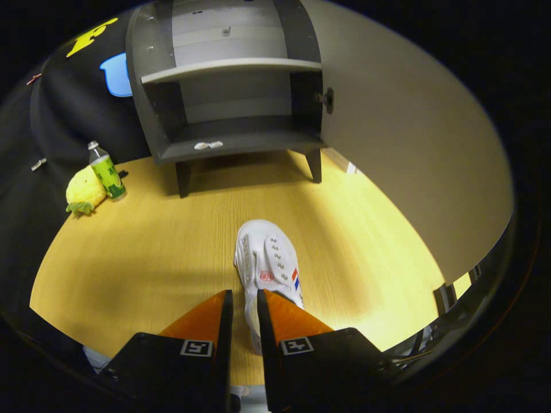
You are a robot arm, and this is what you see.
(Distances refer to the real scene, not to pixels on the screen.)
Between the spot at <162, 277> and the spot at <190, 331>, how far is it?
22.1 cm
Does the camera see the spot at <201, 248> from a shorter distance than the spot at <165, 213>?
yes
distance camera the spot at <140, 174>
48.4 cm
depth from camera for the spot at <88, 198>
31.3 cm
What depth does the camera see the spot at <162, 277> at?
24.3 cm
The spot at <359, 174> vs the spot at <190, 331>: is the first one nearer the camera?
no
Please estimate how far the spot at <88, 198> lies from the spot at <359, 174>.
76.3 cm
